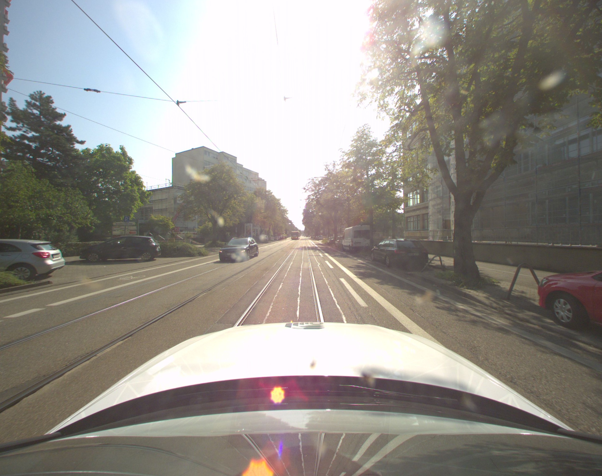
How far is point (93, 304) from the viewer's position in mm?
5292

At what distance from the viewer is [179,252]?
1775 cm

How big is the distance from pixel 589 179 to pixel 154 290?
22.6 metres

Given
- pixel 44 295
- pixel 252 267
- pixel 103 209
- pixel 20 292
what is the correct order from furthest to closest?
pixel 103 209
pixel 252 267
pixel 20 292
pixel 44 295

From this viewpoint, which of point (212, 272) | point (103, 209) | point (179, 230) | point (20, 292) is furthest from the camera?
point (179, 230)

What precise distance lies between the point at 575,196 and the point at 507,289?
14.4 meters

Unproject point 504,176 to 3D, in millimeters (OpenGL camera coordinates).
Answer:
(16799, 5018, -19235)

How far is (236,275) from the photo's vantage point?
360 inches

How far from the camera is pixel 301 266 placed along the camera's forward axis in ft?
37.6

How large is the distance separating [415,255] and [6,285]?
14.4 m

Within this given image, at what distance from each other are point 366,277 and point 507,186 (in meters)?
18.6

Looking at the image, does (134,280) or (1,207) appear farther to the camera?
(1,207)

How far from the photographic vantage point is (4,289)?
21.6 feet

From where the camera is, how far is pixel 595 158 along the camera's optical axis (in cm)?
1398

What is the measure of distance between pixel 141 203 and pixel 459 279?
35.4 metres

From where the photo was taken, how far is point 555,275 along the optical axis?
4.33 meters

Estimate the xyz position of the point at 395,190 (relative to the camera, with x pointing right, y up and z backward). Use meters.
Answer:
(7.39, 3.62, -18.24)

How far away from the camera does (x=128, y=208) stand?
2648 centimetres

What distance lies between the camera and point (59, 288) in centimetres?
729

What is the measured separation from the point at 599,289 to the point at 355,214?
26.4 m

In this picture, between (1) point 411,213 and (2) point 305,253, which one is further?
(1) point 411,213

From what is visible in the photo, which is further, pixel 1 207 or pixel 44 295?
pixel 1 207

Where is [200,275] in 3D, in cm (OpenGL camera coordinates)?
(-396, -144, -930)
